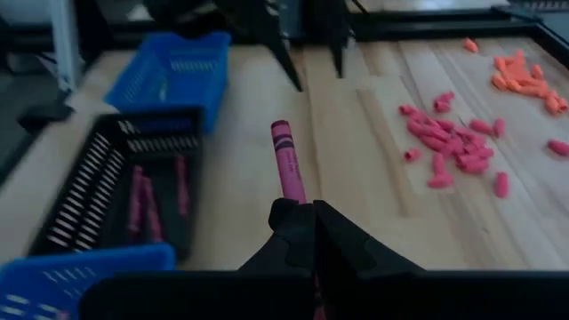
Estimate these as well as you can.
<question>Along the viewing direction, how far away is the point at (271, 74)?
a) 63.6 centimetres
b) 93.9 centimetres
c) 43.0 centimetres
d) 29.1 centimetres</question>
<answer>c</answer>
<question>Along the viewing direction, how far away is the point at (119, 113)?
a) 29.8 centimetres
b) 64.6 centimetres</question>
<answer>a</answer>
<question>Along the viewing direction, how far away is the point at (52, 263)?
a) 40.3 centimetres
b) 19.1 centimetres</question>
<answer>b</answer>
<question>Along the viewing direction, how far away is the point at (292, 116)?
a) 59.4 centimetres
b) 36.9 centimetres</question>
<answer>b</answer>
